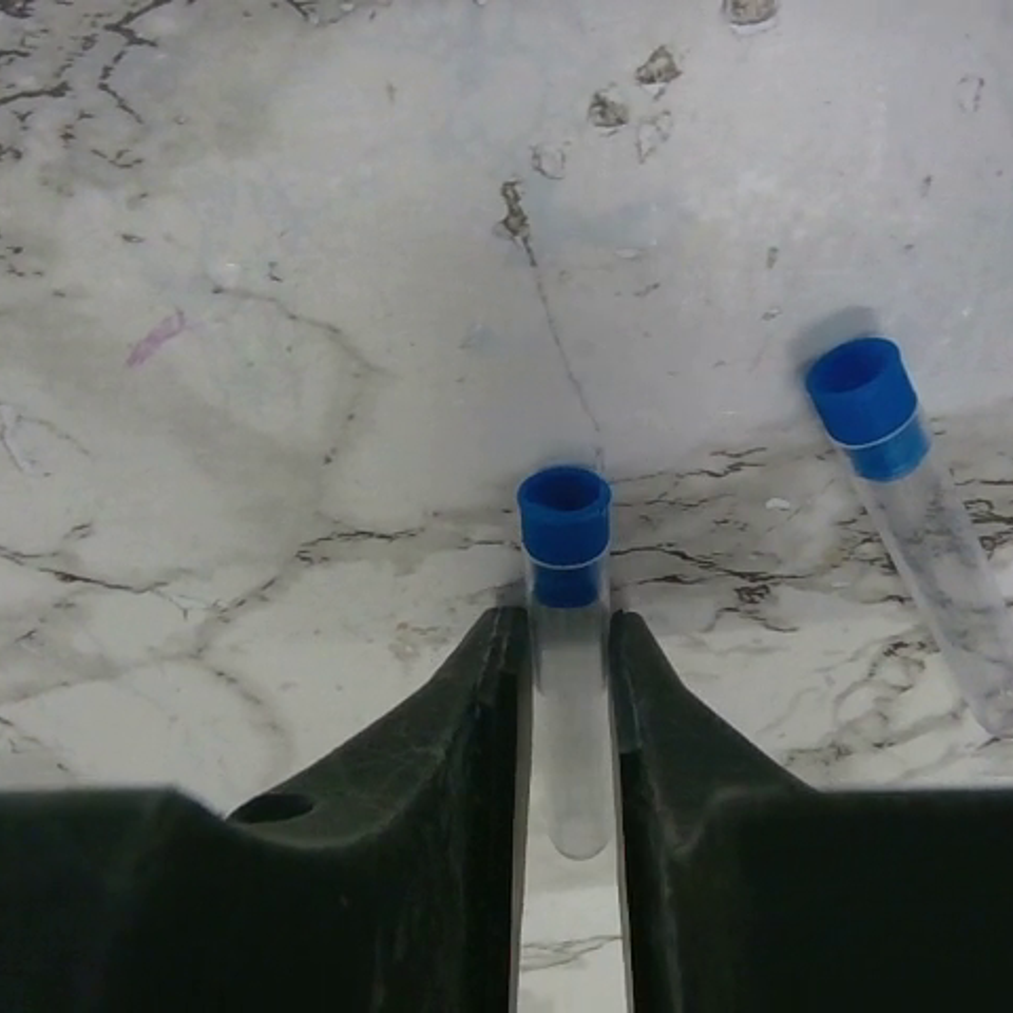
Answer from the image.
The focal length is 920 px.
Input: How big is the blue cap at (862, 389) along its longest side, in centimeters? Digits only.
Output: 1.9
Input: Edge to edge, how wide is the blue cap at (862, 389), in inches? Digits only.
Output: 0.5
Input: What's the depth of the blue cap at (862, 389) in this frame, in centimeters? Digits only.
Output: 11.7
